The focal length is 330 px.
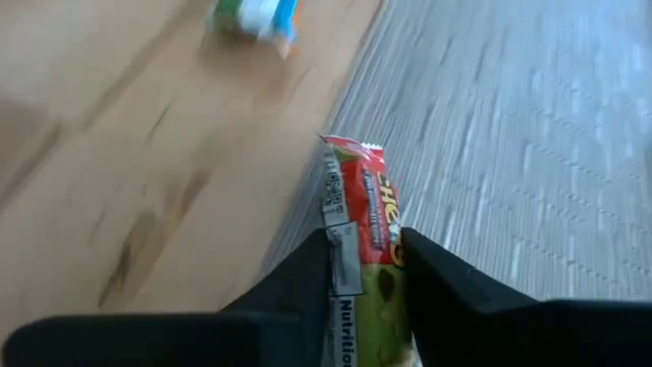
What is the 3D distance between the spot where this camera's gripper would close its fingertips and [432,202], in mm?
46

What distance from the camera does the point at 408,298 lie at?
0.09m

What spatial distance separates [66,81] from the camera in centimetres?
12.0

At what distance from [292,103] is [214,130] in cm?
3.5

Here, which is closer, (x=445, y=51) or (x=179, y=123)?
(x=179, y=123)

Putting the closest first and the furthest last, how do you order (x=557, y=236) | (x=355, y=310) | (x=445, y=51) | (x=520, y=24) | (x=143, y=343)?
(x=143, y=343) → (x=355, y=310) → (x=557, y=236) → (x=445, y=51) → (x=520, y=24)

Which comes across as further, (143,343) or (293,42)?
(293,42)

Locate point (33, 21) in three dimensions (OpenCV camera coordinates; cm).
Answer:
(-11.4, -6.2, 12.5)

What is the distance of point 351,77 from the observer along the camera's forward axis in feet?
0.51

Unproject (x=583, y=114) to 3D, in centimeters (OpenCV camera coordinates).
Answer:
(14.5, -4.0, 19.0)

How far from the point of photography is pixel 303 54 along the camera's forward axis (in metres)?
0.15

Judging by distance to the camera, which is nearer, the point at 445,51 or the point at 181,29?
the point at 181,29

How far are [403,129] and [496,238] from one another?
0.203ft

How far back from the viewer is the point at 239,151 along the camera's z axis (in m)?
0.13

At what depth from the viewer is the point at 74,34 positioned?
12.8 centimetres

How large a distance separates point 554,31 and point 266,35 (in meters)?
0.20

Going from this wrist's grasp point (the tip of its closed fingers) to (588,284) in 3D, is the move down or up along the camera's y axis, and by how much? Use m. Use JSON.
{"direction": "down", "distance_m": 0.026}

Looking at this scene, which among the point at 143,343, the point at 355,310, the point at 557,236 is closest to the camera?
the point at 143,343

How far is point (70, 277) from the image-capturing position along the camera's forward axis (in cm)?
9.7

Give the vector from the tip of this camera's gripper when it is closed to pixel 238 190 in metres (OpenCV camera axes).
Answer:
(-0.045, -0.016, 0.011)

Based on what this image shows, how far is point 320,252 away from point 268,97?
7.9 cm

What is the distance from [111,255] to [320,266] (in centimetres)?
7.0

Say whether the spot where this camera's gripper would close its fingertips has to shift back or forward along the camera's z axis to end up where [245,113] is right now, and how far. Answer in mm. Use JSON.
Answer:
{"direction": "forward", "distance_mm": 24}

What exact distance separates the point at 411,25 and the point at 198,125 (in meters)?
0.13

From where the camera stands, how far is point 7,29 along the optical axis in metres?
0.12

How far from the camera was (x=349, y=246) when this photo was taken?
0.300ft

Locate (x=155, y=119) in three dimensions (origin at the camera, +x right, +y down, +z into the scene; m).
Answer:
(-0.066, -0.024, 0.123)
